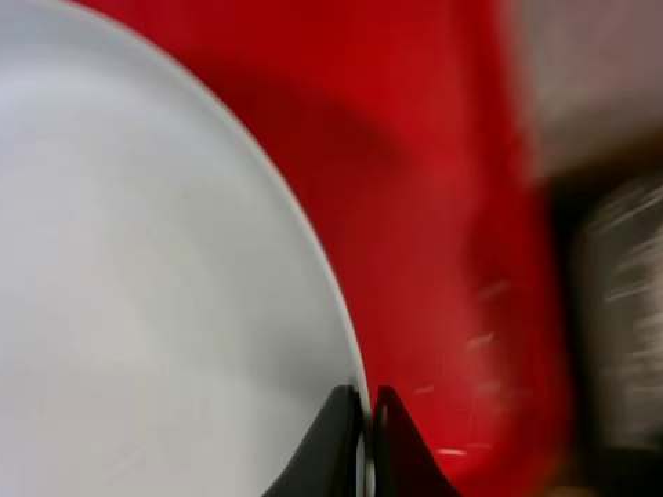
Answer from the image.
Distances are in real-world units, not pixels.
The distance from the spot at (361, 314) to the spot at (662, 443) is 19.9 centimeters.
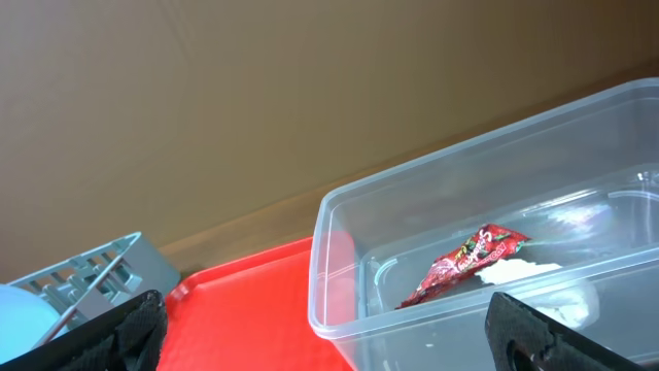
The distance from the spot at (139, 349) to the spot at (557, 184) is 38.6 centimeters.
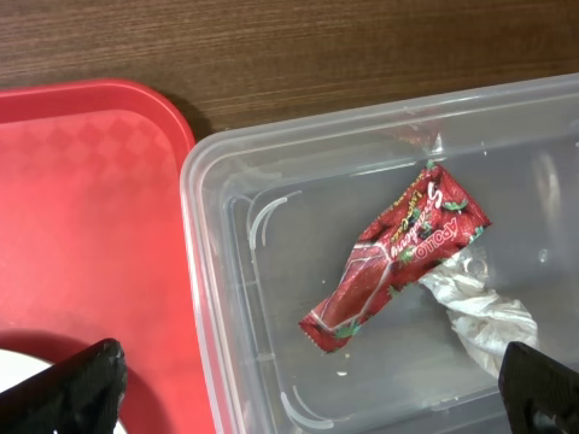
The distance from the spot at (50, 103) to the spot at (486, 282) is 29.9 centimeters.
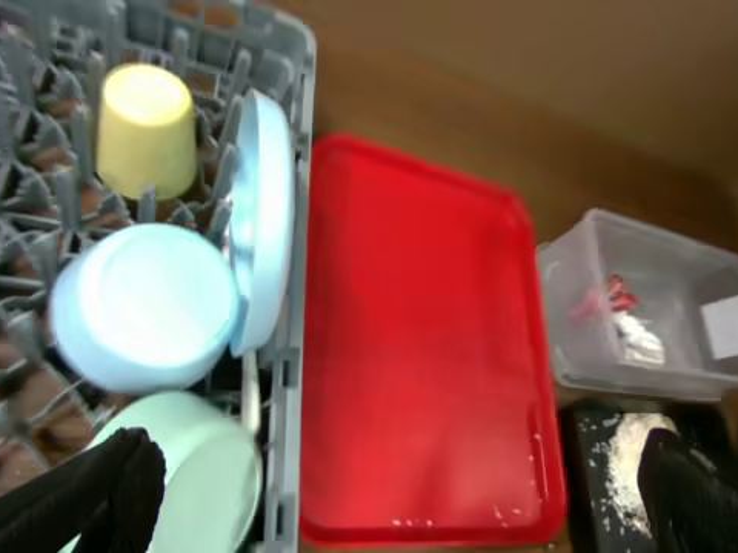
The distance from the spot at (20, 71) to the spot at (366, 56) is 38.5 centimeters.
